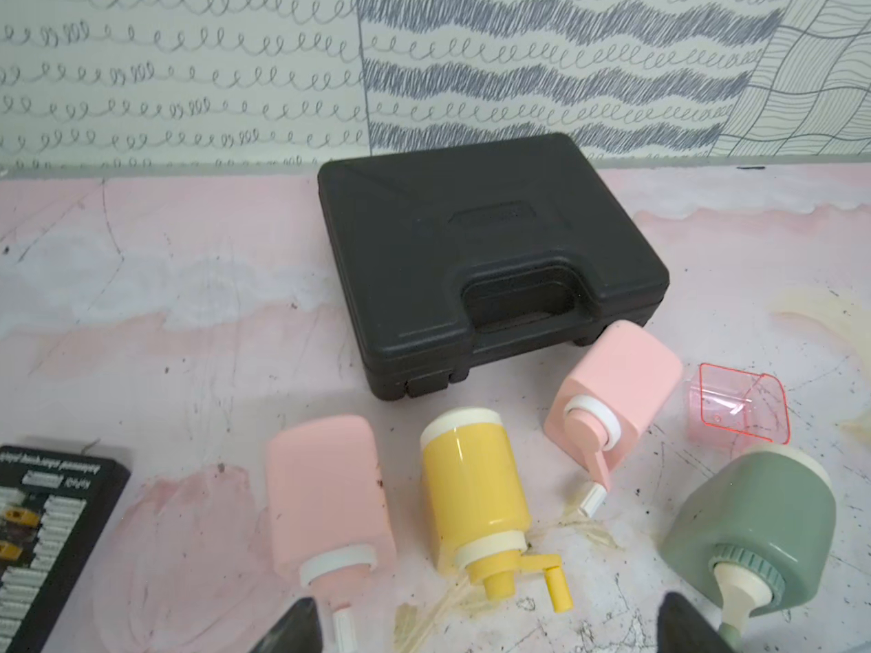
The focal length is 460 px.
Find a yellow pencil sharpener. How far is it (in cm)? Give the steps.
Position in the image: (468, 466)
Edge pixels: (433, 542), (526, 503)
Apparent span = √((526 − 433)² + (542 − 503)²) = 101 px
Physical span ≈ 4.9 cm
Depth = focal length × physical span ÷ apparent span = 460 × 4.9 ÷ 101 = 22.3 cm
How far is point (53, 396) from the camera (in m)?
0.305
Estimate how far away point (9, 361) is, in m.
0.315
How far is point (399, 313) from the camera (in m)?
0.295
